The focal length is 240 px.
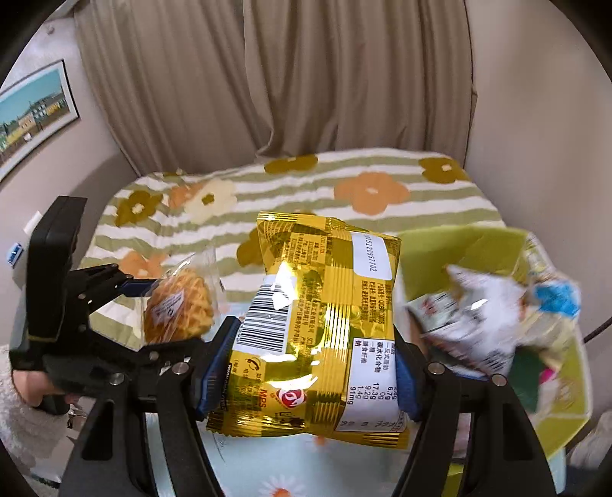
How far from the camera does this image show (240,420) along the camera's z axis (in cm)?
8.0

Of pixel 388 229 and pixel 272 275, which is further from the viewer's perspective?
pixel 388 229

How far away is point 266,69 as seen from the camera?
856 millimetres

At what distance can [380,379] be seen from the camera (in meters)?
0.08

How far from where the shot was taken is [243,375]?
8.5cm

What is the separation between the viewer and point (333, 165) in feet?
3.21

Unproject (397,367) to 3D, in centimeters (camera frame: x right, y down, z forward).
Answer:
(3.7, 4.4, 8.4)

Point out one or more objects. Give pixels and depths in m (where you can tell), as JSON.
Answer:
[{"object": "bed", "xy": [306, 199], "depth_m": 0.856}, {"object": "pale blue cloth", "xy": [268, 482]}]

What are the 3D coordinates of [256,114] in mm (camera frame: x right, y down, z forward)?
(-270, -786, 1059)

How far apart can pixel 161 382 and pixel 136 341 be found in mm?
720

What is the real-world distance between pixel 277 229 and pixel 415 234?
0.20 meters

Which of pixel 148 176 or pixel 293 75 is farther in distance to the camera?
pixel 148 176

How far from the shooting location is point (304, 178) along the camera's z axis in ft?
3.12

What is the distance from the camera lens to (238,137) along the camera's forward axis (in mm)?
1190

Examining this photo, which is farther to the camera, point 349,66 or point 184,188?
point 184,188

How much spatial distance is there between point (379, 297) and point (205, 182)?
120.9 centimetres

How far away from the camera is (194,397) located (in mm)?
61

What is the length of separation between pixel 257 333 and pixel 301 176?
96.3cm
